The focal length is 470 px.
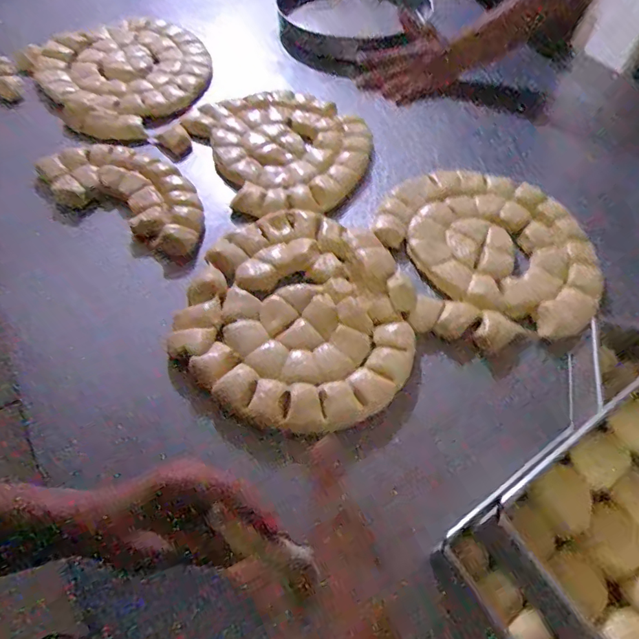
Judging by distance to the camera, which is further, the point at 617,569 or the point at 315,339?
the point at 315,339

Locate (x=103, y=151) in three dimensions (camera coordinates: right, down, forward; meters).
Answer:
(-0.320, -0.249, 0.698)

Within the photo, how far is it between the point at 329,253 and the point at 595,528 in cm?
40.4

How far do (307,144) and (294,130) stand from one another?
6.8cm

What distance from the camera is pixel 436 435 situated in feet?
1.62

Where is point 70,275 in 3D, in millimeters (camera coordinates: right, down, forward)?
(-323, -58, 612)

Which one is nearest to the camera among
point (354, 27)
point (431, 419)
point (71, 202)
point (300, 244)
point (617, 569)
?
point (617, 569)

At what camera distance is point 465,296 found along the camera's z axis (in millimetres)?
583

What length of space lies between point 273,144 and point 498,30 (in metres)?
0.46

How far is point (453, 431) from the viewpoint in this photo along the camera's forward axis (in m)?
0.50

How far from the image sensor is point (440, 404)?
509 millimetres

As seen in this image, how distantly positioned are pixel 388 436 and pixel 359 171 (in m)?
0.41

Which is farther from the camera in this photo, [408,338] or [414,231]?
[414,231]

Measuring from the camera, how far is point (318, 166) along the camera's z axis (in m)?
0.70

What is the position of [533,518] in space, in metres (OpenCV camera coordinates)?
(0.144, 0.134, 0.316)

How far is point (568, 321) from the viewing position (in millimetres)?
565

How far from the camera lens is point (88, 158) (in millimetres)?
695

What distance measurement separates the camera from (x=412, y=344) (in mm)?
536

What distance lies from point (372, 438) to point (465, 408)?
4.32 inches

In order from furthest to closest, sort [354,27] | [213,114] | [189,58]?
[354,27] → [189,58] → [213,114]

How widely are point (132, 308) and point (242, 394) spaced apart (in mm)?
202

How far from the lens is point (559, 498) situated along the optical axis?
12.68 inches

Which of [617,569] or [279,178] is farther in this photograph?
[279,178]
